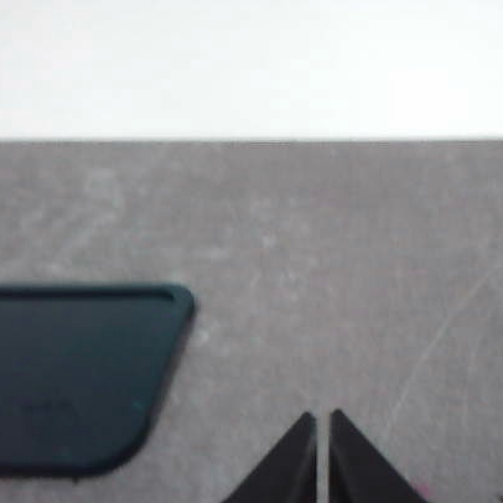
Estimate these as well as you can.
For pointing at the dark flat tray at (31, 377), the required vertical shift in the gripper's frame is down.
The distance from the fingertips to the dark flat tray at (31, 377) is 25.5 centimeters.
